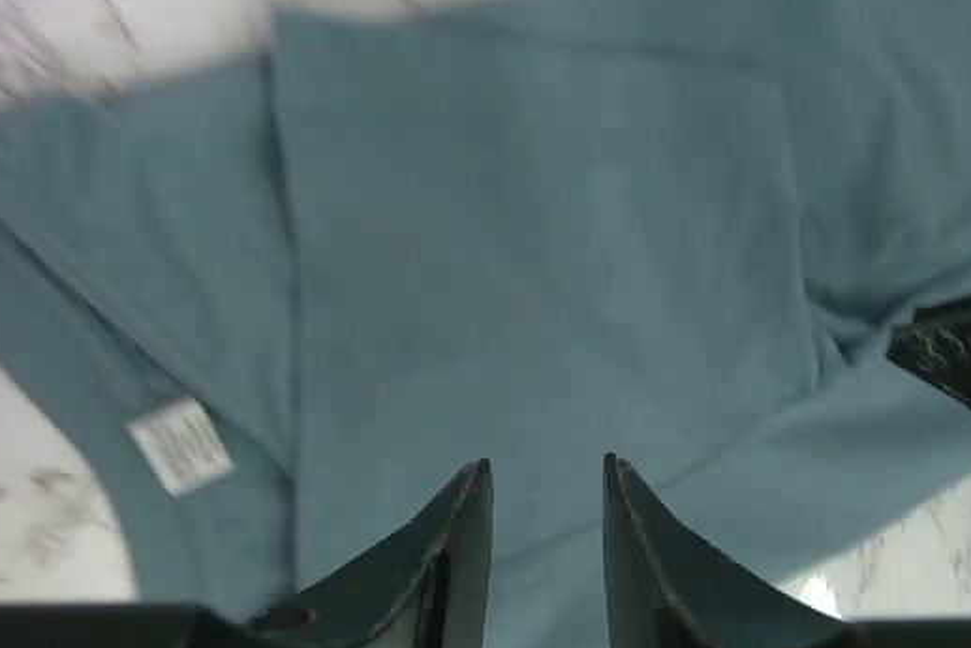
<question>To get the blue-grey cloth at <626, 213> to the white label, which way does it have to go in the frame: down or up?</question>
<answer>Down</answer>
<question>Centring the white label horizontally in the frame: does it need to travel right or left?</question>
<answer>Right</answer>
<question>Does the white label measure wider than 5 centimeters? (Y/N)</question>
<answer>N</answer>
